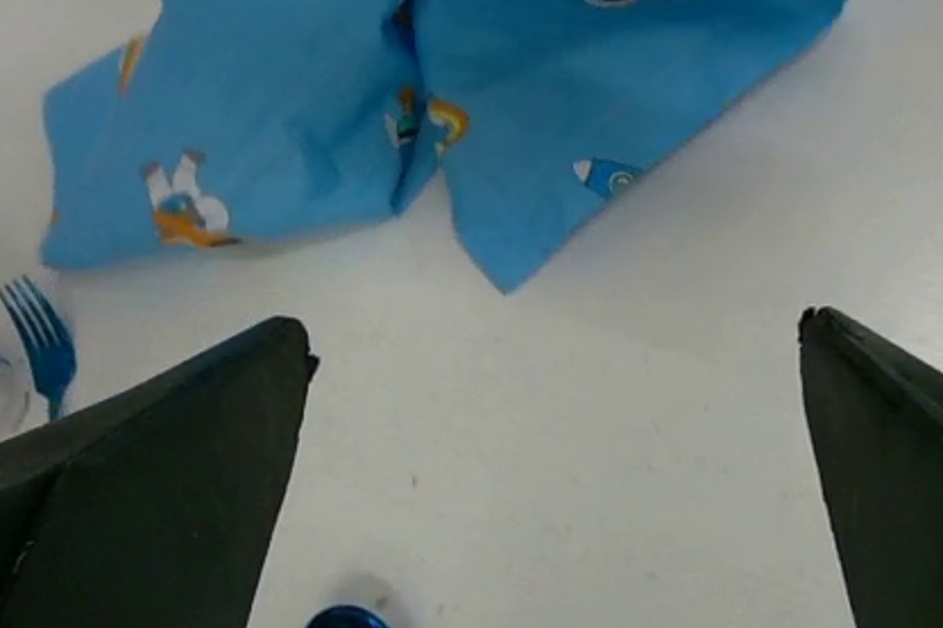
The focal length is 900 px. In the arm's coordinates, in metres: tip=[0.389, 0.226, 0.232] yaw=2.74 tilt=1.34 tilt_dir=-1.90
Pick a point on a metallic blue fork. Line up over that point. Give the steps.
Metallic blue fork: pixel (41, 329)
Spot straight below the gripper: (722, 507)
Gap right in the image: about -0.314 m
Gap up in the image: about 0.093 m
Image right, in the arm's axes = (cos(yaw), sin(yaw)) = (cos(2.74), sin(2.74)) = (-0.920, 0.391)
Image up, in the arm's axes = (-sin(yaw), cos(yaw)) = (-0.391, -0.920)
Move = gap right * image right + gap up * image up = -0.314 * (-0.920, 0.391) + 0.093 * (-0.391, -0.920) = (0.253, -0.208) m
New position = tip + move = (0.389, 0.226) + (0.253, -0.208) = (0.642, 0.018) m
Distance to move = sqrt(0.253^2 + (-0.208)^2) = 0.328 m
Already lined up (within 0.02 m)? 0.328 >= 0.02, so no
